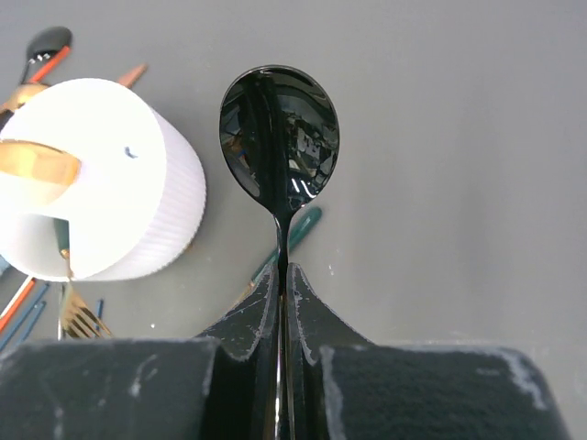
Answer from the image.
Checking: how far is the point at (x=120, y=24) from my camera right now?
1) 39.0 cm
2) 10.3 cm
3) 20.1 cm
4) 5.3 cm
1)
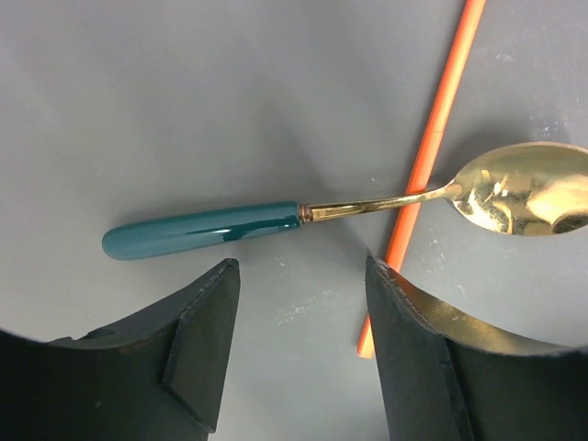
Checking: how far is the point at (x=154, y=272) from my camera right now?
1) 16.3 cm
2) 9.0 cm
1)
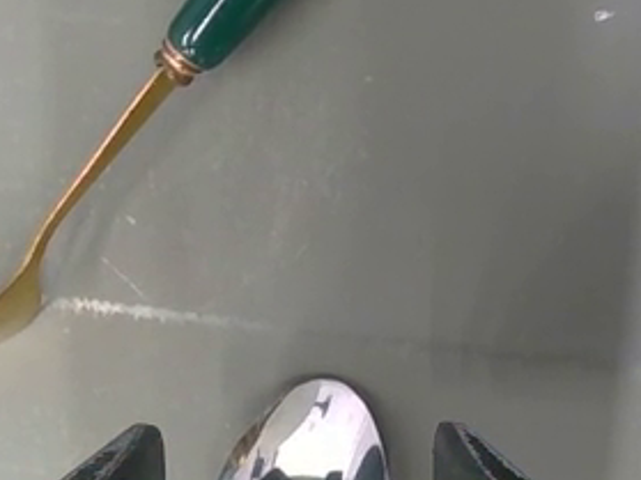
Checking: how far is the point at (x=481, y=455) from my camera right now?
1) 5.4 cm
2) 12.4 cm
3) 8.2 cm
2)
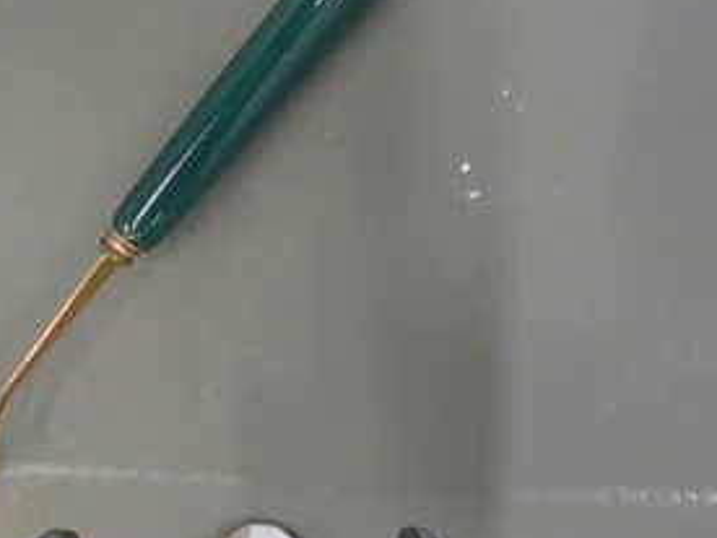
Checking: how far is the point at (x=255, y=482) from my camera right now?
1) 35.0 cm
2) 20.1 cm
2)
